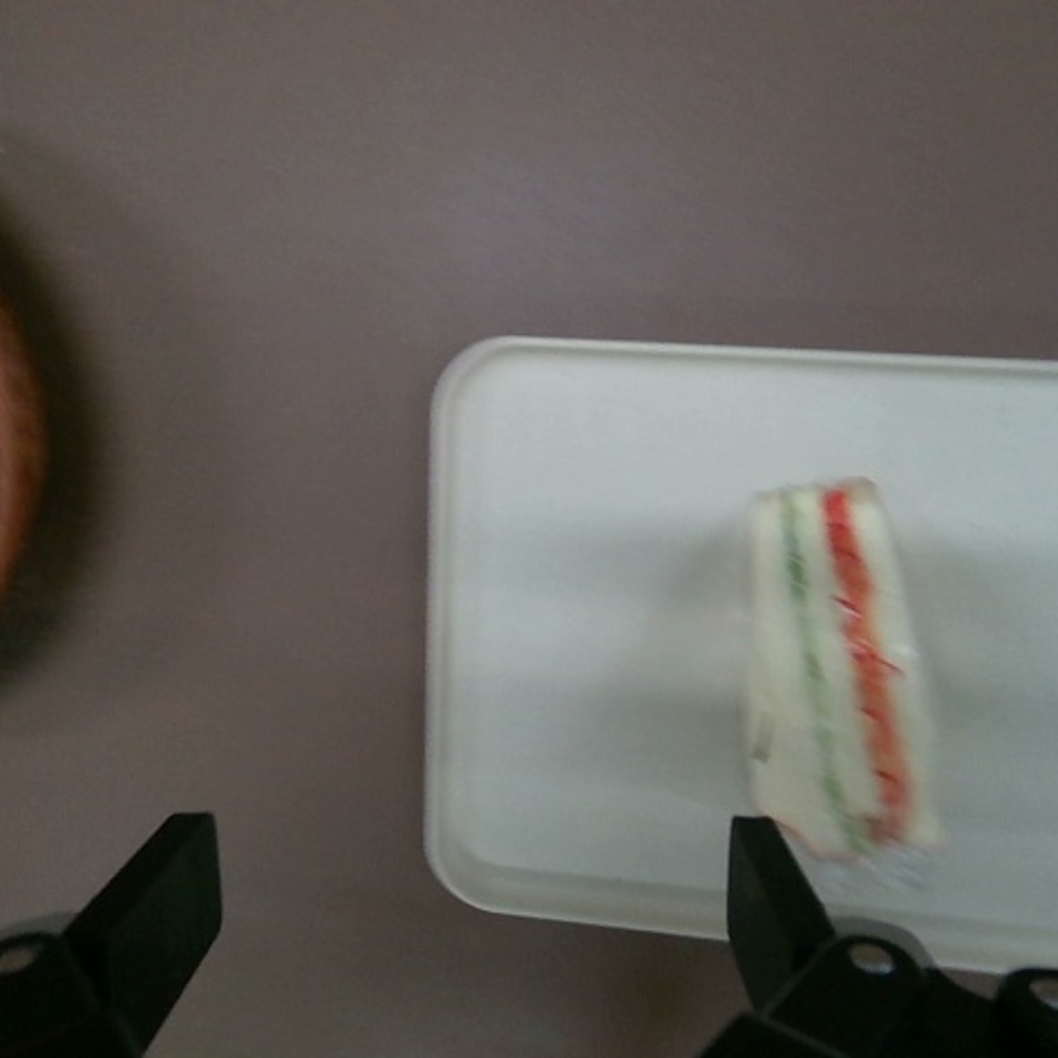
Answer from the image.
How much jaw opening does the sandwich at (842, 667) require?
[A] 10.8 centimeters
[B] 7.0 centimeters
B
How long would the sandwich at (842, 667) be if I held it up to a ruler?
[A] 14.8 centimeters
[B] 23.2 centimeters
A
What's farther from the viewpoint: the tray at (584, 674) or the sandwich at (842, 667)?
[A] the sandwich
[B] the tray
B
